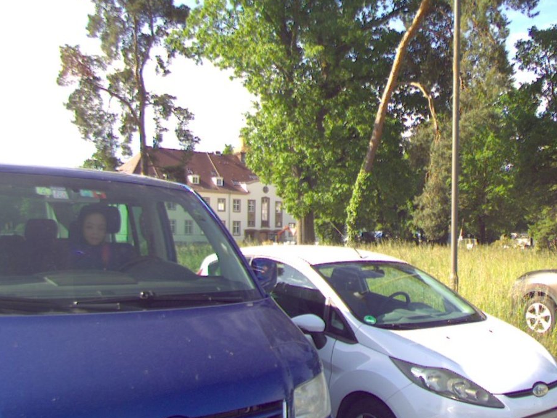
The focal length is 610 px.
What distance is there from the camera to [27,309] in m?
2.41

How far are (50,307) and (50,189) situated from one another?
31.1 inches

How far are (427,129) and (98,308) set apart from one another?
30316 millimetres

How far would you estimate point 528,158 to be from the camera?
125 feet

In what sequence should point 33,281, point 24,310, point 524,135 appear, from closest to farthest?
point 24,310
point 33,281
point 524,135

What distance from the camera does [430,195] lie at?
30.3 meters

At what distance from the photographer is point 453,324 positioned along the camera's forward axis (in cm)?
423

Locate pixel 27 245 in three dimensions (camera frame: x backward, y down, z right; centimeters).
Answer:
(-550, 31, -210)

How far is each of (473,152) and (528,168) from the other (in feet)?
75.1

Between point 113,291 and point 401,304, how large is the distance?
3.18m

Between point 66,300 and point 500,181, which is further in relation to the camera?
point 500,181

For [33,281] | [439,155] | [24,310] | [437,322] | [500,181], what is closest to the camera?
[24,310]

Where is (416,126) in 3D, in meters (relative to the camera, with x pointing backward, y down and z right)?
(-32.10, -4.21, 7.36)

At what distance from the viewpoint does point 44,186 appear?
9.94 ft

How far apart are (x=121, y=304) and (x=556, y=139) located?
40.1m

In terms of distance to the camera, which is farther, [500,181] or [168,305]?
[500,181]

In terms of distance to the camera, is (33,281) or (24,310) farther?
(33,281)

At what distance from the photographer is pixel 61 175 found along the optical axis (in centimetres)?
322

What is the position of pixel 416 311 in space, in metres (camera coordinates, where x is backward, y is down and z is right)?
(-4.49, 0.74, 1.05)

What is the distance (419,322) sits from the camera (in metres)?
4.10

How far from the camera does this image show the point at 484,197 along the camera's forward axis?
62.6 meters

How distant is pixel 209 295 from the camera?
2886 millimetres

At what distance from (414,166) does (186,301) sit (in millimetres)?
30755
